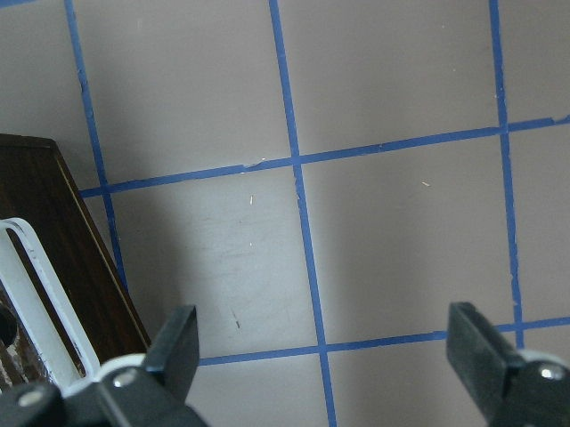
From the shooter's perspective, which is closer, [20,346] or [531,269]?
[20,346]

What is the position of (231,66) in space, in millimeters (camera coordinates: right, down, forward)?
(-70, -167, 477)

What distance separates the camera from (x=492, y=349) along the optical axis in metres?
0.108

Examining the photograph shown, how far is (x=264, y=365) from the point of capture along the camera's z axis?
527 millimetres

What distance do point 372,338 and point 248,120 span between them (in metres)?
0.303

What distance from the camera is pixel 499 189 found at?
1.563ft

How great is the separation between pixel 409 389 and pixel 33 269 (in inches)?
17.23

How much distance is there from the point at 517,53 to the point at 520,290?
10.62 inches

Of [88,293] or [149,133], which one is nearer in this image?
[88,293]

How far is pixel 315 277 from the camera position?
50.6 cm

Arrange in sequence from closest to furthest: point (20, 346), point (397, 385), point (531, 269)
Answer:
point (20, 346) → point (531, 269) → point (397, 385)

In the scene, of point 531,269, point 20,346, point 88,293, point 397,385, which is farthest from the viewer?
point 397,385

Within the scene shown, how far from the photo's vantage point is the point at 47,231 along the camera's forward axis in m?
0.429

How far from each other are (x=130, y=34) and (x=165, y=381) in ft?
1.556

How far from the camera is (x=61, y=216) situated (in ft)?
1.502

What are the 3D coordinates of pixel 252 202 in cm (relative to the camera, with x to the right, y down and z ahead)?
(-4.7, -1.1, 49.8)

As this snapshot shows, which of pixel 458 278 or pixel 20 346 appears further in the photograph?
pixel 458 278

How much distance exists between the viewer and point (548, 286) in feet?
1.604

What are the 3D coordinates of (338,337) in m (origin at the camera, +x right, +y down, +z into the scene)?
(0.058, 0.156, 0.515)

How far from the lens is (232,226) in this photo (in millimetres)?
503

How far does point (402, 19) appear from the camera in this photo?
45.7cm

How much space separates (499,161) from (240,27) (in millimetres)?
330

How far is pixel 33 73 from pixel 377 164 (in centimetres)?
41.9
